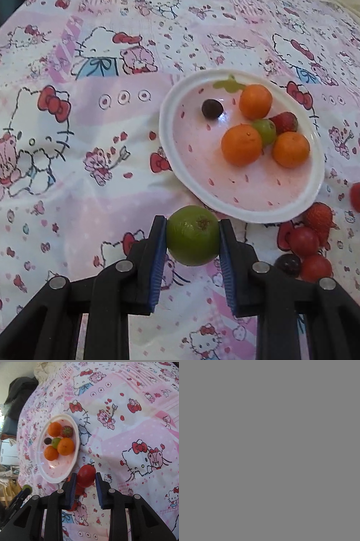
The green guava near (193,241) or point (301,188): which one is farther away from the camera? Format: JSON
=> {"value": "point (301,188)"}
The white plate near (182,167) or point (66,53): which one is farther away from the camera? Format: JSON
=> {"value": "point (66,53)"}
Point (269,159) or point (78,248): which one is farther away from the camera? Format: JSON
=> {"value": "point (269,159)"}
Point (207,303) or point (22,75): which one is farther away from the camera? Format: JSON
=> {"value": "point (22,75)"}
